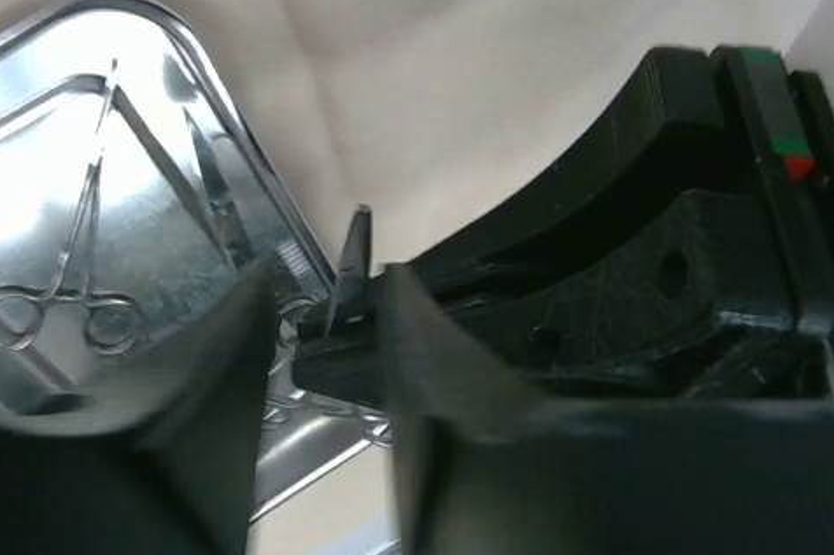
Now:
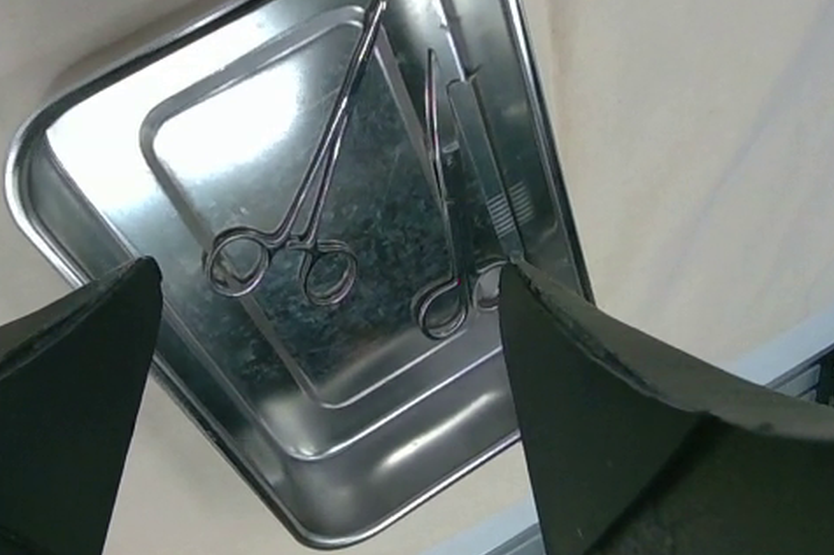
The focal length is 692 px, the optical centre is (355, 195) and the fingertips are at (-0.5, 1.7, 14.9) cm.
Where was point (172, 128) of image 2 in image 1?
out of view
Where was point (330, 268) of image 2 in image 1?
[112, 319]
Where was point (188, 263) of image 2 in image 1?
out of view
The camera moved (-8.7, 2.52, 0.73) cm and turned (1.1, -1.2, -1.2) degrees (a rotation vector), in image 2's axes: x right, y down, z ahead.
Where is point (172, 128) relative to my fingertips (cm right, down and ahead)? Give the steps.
Same point in image 1: out of view, so can't triangulate
Depth by eye ≈ 23.4 cm
Right of the camera = (x − centre x) × depth ÷ focal length = (172 − 355) × 23.4 ÷ 692 = -6.2 cm
Down from the camera = (y − centre y) × depth ÷ focal length = (128 − 195) × 23.4 ÷ 692 = -2.3 cm
From the fingertips = (right, down, depth) − fingertips = (-6.2, -2.3, 23.4) − (-0.5, 1.7, 14.9) = (-5.7, -4.0, 8.5) cm
Would the fingertips close on that exact spot? no
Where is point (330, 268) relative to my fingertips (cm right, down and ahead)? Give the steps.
Same point in image 1: (112, 319)
Lens distortion: small
Without the rotation = (112, 319) rotated by (-1.1, 1.2, 1.2) degrees = (125, 327)
Shift in x = 125 − 330 = -205 px
Pixels from centre = 125 − 355 = -230 px
Depth = (focal length × move right − pixels from centre × move ahead) ÷ shift = (692 × (-8.7) − (-230) × 0.73) ÷ (-205) = (-6020.4 − (-167.9)) ÷ (-205) = -5852.5 ÷ (-205) = 28.5 cm
Right of the camera = (x − centre x) × depth ÷ focal length = (330 − 355) × 28.5 ÷ 692 = -1.0 cm
Down from the camera = (y − centre y) × depth ÷ focal length = (268 − 195) × 28.5 ÷ 692 = 3.0 cm
From the fingertips = (right, down, depth) − fingertips = (-1.0, 3.0, 28.5) − (-0.5, 1.7, 14.9) = (-0.5, 1.3, 13.6) cm
Would the fingertips close on that exact spot? no
